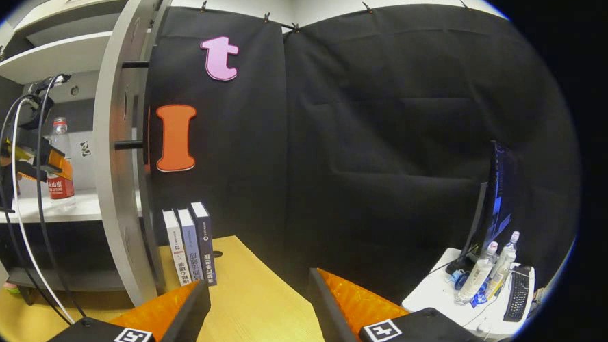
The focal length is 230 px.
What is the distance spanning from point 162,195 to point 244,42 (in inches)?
35.75

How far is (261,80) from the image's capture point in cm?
96.8

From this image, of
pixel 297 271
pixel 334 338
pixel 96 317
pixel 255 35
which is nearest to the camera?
pixel 334 338

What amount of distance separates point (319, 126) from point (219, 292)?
88.0 centimetres

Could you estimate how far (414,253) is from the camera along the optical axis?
75.9 cm

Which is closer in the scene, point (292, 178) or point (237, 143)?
point (237, 143)

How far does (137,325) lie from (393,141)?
90.6 centimetres

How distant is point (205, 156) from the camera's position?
0.83 m

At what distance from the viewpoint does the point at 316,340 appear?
15.74 inches

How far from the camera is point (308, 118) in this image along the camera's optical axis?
1.04 metres

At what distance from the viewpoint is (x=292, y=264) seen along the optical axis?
1.14 m

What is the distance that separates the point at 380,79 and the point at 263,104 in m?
0.56

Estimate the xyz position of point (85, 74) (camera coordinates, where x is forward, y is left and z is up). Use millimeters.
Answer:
(364, 668, 400)

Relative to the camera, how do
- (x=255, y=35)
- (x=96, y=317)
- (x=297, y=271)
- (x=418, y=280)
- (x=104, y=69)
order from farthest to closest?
(x=297, y=271) → (x=255, y=35) → (x=418, y=280) → (x=96, y=317) → (x=104, y=69)

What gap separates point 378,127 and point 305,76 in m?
0.48

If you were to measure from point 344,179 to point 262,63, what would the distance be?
0.75 meters

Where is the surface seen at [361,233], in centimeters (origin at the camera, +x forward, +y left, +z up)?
(90.6, -26.7, -30.3)

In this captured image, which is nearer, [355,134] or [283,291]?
[283,291]

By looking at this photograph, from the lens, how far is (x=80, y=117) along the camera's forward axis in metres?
0.39

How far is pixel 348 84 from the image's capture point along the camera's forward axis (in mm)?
901

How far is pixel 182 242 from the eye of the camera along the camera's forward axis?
479 millimetres

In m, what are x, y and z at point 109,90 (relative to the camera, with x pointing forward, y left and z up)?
(0.120, 0.160, 0.087)
